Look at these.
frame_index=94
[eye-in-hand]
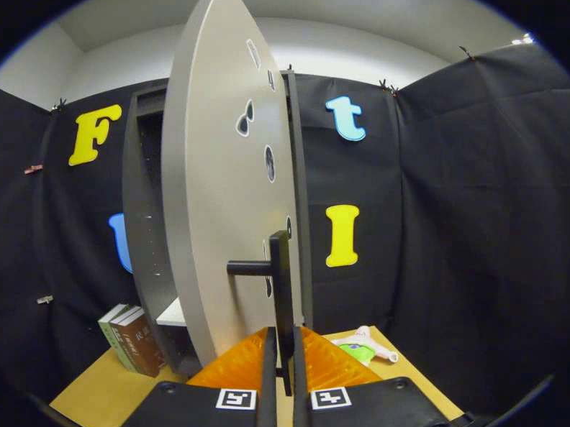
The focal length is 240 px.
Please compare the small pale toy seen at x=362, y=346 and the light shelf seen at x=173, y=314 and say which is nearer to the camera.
The light shelf.
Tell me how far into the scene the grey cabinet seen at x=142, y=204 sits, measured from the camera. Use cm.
~50.9 centimeters.
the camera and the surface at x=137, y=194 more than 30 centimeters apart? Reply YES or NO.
YES.
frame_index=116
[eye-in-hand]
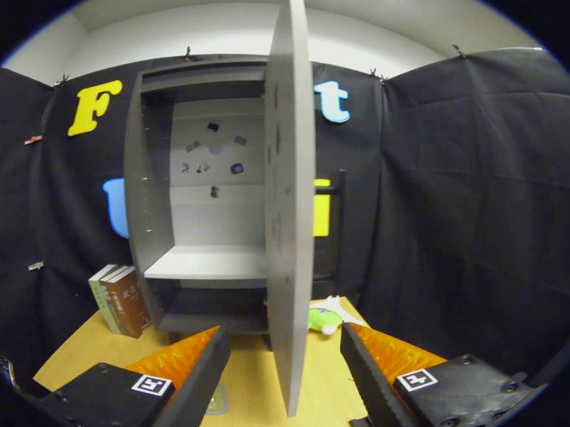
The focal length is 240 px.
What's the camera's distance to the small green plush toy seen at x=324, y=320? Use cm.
~69.6 centimeters.
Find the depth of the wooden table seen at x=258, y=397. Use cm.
~41.2 centimeters.
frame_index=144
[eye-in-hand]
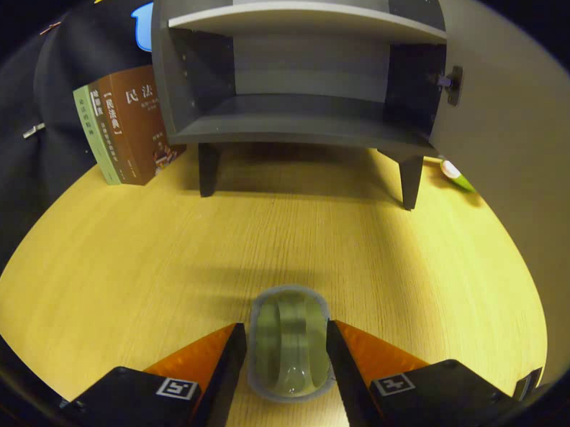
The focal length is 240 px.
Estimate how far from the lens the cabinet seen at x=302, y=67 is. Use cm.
~41.7 centimeters.
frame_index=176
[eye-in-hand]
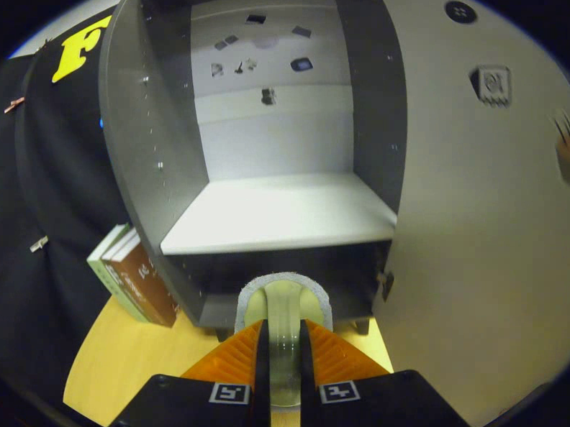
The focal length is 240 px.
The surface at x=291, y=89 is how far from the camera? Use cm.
~44.9 centimeters.
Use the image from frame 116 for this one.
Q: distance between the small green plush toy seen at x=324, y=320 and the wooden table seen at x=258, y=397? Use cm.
~37.0 centimeters.
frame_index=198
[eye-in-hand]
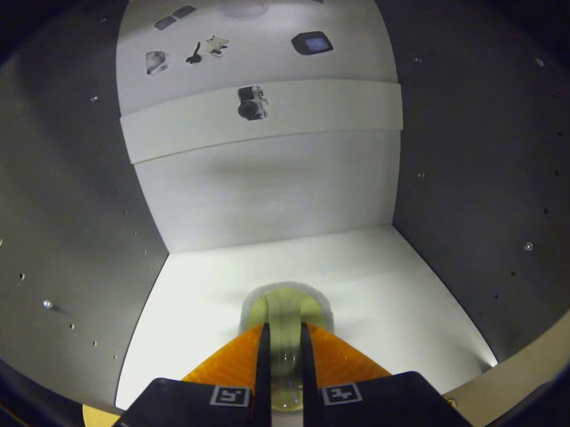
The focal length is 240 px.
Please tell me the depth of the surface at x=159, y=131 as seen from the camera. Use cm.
~24.0 centimeters.
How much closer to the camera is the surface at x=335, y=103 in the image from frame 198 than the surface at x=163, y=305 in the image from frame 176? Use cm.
21.9 centimeters.
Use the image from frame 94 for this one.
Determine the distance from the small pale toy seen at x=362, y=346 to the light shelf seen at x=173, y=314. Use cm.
~55.8 centimeters.
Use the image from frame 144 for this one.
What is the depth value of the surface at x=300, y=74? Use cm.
~43.0 centimeters.
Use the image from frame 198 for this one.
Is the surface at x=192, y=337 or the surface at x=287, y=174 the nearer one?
The surface at x=192, y=337.
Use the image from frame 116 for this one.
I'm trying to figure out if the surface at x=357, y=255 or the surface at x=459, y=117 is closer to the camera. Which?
The surface at x=459, y=117.
